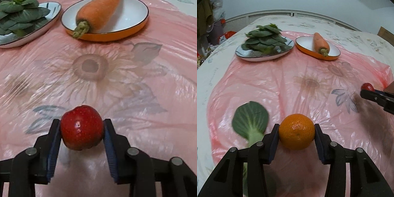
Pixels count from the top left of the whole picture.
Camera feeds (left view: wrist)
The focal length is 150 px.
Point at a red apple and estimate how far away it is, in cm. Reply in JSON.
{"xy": [81, 130], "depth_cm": 10.1}
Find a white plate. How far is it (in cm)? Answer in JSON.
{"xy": [50, 14], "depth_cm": 30.3}
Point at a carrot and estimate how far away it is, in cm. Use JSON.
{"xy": [100, 11], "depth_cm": 22.5}
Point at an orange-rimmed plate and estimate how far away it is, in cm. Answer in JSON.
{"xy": [134, 18], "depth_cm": 23.8}
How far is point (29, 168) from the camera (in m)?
0.066
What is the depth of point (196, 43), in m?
0.180
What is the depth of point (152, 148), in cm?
12.2
